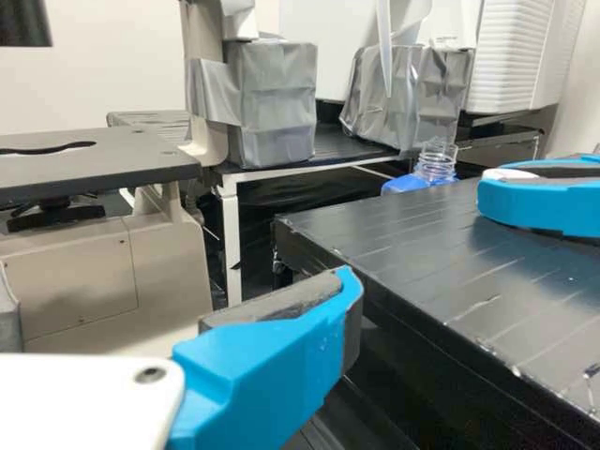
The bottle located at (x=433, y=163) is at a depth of 387 millimetres.
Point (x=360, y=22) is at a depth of 609 millimetres.
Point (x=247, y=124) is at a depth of 370 millimetres.
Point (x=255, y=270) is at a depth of 512 millimetres.
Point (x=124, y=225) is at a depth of 337 millimetres.
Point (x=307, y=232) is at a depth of 255 millimetres.
